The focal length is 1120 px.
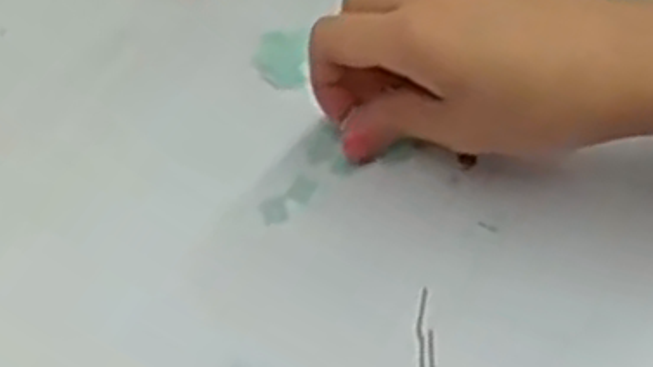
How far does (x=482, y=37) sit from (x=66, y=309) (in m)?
0.17

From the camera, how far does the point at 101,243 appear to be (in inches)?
16.79

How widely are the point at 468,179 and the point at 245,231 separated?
0.09 m

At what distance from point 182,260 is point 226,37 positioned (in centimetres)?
11.9

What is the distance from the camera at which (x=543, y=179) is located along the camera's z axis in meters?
0.43

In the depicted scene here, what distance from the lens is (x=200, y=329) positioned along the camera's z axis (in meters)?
0.41

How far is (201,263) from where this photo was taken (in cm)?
42.3

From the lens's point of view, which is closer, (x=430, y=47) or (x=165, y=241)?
(x=430, y=47)

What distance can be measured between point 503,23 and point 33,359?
0.655 ft

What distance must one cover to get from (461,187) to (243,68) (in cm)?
11.3

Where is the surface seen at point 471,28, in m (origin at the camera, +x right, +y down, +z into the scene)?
(0.050, -0.054, 0.384)

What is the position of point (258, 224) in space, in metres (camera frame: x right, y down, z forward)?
(-0.026, 0.016, 0.437)

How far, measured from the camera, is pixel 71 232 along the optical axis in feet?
1.41

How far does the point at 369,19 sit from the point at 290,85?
87 millimetres

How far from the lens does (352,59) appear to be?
41.1cm

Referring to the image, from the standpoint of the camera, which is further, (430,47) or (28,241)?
(28,241)

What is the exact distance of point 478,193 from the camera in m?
0.44

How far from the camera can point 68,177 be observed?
1.486 ft

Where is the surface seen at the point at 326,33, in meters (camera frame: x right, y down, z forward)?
(0.000, -0.055, 0.416)

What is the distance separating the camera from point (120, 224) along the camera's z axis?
433 millimetres
